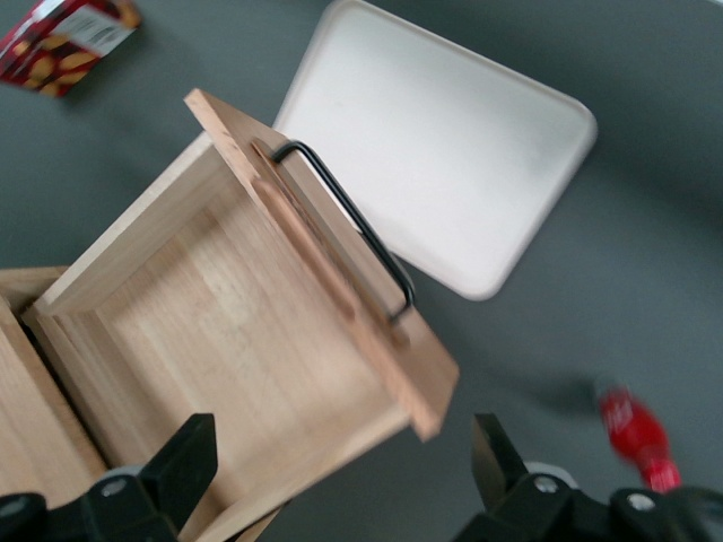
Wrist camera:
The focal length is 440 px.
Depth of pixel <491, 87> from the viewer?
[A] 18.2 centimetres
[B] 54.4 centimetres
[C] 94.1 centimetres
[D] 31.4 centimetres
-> B
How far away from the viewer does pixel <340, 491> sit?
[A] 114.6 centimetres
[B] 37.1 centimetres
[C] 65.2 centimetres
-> C
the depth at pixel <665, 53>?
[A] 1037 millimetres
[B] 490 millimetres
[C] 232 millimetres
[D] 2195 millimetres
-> B
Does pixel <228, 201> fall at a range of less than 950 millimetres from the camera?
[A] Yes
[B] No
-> A
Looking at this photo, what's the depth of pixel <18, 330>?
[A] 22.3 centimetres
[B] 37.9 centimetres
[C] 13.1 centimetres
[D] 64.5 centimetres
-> B
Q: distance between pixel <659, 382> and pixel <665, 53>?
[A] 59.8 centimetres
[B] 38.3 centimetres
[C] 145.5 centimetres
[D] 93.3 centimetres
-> B
